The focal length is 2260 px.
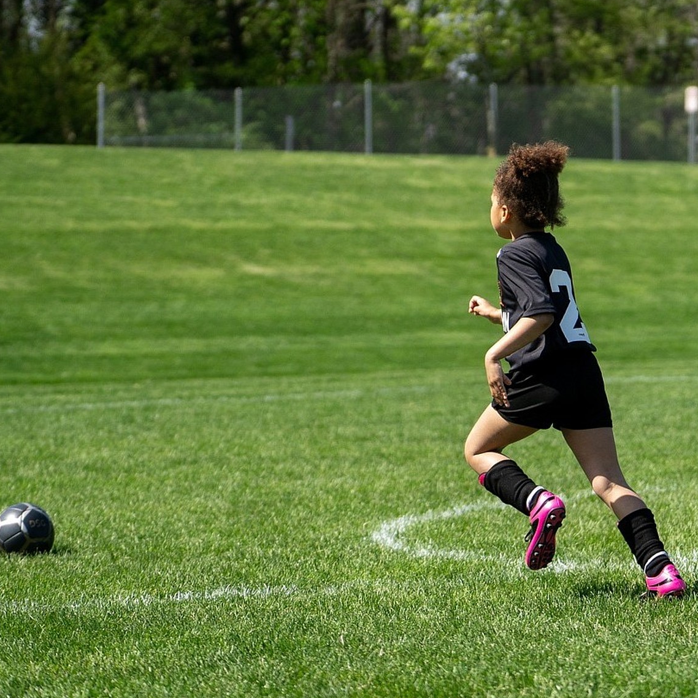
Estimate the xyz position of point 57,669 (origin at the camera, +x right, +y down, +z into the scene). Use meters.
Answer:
(-1.05, 1.16, 8.15)

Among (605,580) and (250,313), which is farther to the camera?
(250,313)

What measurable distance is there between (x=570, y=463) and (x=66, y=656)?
9.57 m

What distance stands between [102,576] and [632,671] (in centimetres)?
413

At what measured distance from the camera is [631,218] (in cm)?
5962

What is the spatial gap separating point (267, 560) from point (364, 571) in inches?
31.4

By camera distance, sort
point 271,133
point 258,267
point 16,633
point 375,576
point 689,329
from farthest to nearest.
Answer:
point 271,133
point 258,267
point 689,329
point 375,576
point 16,633

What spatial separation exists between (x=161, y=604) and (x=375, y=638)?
63.4 inches

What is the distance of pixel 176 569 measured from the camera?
37.2ft

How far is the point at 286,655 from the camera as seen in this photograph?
27.1ft

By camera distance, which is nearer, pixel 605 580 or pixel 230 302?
pixel 605 580

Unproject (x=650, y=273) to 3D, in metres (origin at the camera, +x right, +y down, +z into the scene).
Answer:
(6.64, -1.66, 49.83)

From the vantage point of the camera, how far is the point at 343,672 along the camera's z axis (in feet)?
25.6

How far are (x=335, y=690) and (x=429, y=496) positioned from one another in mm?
7521

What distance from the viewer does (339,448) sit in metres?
18.8

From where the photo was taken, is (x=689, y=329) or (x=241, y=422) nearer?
(x=241, y=422)

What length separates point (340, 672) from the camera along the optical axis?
25.6ft

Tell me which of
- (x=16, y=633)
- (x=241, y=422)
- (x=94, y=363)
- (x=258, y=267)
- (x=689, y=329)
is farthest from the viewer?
(x=258, y=267)

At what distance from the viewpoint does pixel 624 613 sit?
9.08 metres

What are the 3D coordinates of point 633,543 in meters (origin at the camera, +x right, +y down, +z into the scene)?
(1.22, 0.84, 9.70)

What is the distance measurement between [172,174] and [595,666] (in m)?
54.1

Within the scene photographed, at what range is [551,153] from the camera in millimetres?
9949

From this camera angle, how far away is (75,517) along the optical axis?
45.7 ft
